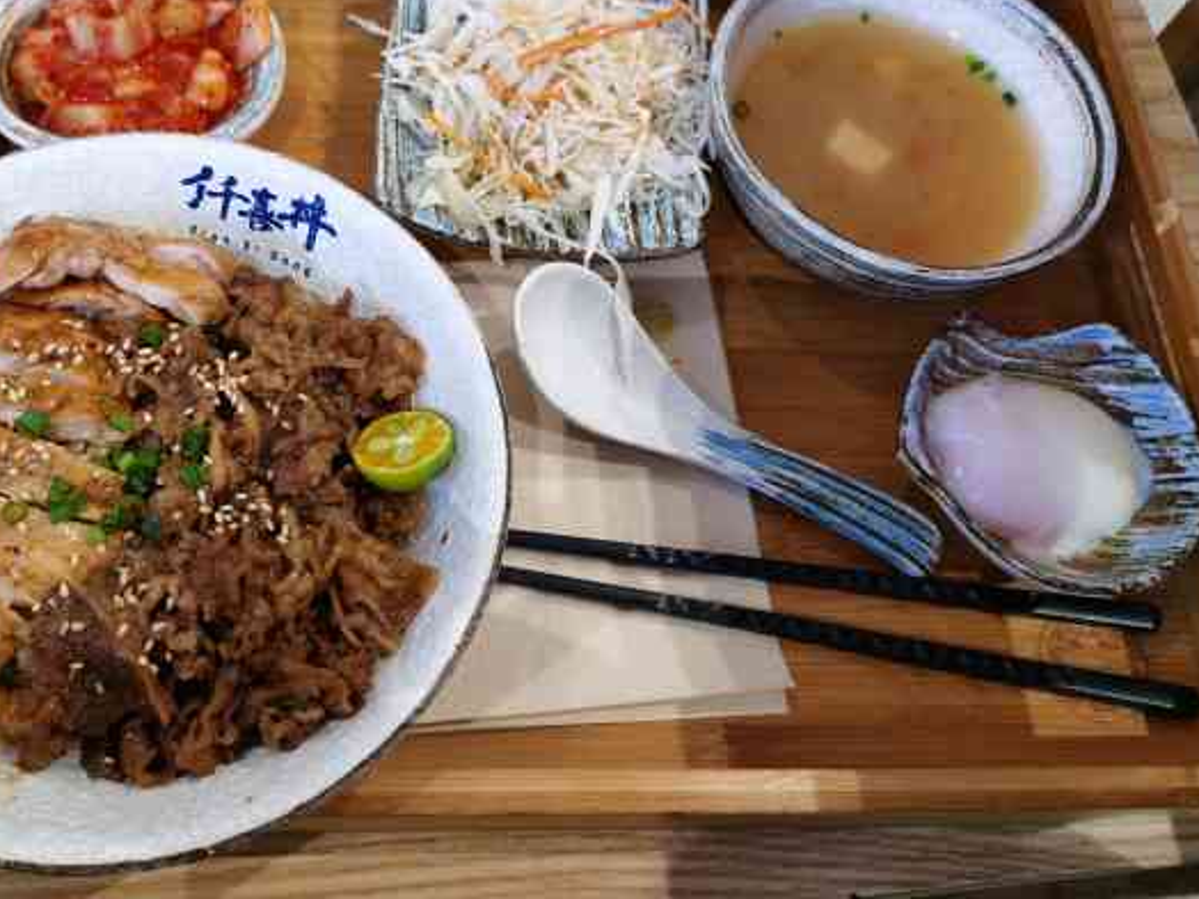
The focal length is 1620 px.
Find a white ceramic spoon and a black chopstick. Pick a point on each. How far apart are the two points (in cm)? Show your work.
White ceramic spoon: at (680, 419), depth ≈ 47.7 cm
Black chopstick: at (884, 648), depth ≈ 45.4 cm
Gap across the image ≈ 8.2 cm
Depth gap = 47.7 - 45.4 = 2.3 cm
Distance = √(gap across the image² + depth gap²) = √(8.2² + 2.3²) = 8.5 cm
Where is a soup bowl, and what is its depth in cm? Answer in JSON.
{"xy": [975, 35], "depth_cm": 53.6}
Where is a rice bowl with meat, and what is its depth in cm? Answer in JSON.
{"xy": [159, 570], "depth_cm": 39.4}
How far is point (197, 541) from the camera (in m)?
0.397
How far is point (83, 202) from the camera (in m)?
0.446
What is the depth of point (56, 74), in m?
0.510
